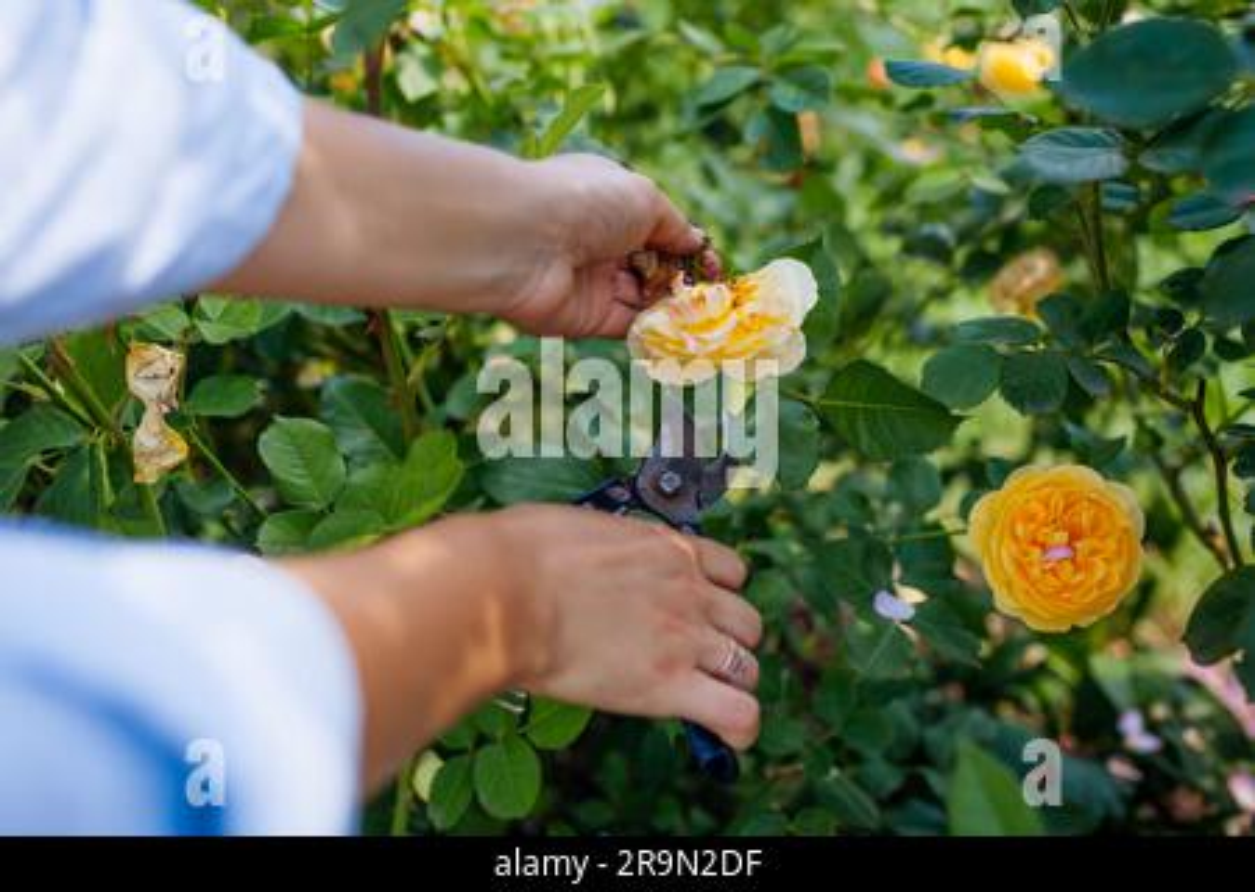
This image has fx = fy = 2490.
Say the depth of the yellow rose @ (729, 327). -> Approx. 112.1 cm
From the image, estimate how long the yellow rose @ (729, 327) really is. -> Approx. 8.7 cm
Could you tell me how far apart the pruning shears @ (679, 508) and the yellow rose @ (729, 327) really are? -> Approx. 8.9 cm
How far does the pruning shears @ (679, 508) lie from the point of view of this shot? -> Approx. 114.8 cm
